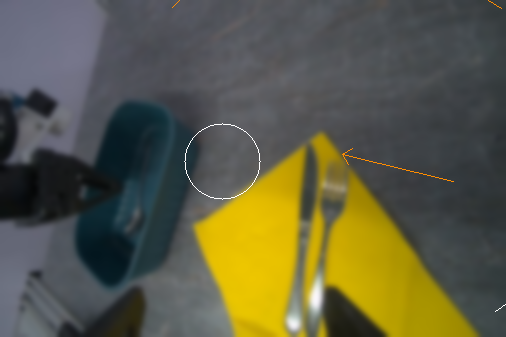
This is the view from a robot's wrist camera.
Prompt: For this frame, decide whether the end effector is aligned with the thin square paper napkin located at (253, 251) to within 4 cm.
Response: no

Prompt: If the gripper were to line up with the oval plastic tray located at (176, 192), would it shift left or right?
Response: Measured against the claw, the oval plastic tray located at (176, 192) lies left.

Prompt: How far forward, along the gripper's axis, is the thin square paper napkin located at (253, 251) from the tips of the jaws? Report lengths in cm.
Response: The approach-axis offset between the TCP and the thin square paper napkin located at (253, 251) is 12.4 cm.

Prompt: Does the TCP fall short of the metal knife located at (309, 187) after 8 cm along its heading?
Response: yes

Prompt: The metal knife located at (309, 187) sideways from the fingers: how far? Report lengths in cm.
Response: The TCP must translate sideways to align with the metal knife located at (309, 187), by 8.6 cm to the right.

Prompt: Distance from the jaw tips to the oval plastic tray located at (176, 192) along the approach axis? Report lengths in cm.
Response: Only counting the approach direction, the oval plastic tray located at (176, 192) is forward of the fingertip plane by 19.9 cm.

